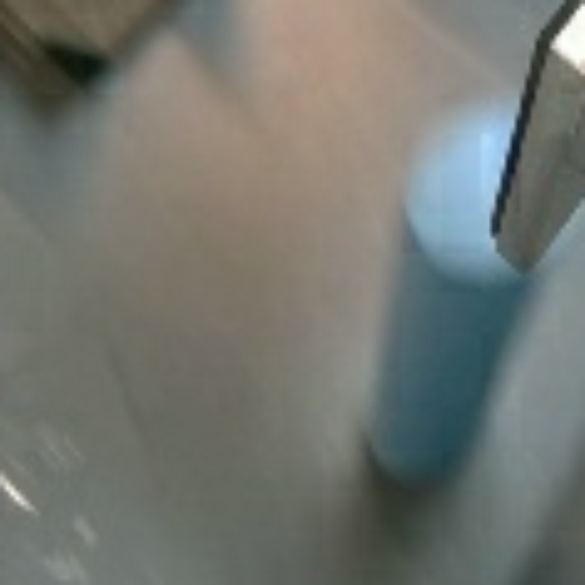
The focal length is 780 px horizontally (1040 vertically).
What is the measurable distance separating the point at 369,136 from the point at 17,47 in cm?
14.8

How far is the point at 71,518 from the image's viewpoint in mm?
246

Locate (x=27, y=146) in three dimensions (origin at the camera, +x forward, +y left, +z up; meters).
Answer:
(0.296, 0.102, 0.042)

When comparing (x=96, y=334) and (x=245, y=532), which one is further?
(x=96, y=334)

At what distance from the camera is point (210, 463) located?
0.253 meters

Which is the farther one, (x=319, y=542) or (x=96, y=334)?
(x=96, y=334)

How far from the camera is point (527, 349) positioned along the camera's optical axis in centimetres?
26.8

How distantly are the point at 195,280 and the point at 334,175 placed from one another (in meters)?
0.061

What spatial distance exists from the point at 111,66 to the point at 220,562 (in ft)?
0.510

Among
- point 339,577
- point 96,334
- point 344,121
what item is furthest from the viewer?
point 344,121

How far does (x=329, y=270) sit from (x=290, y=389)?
3.7 centimetres

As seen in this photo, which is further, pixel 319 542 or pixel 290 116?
pixel 290 116

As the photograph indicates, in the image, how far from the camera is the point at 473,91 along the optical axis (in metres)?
0.308

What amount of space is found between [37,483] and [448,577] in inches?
5.08

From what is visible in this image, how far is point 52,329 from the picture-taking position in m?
0.269

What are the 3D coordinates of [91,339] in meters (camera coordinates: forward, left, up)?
(0.268, 0.068, -0.012)

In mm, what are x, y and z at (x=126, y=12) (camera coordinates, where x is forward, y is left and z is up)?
(313, 69, 87)

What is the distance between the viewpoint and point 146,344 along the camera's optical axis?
26.7cm

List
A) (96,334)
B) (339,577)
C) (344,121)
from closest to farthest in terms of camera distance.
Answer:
(339,577), (96,334), (344,121)

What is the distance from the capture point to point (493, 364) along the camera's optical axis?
19.6 centimetres

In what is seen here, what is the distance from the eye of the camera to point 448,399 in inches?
8.09

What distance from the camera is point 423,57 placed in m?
0.315

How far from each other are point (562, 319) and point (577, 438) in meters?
0.032
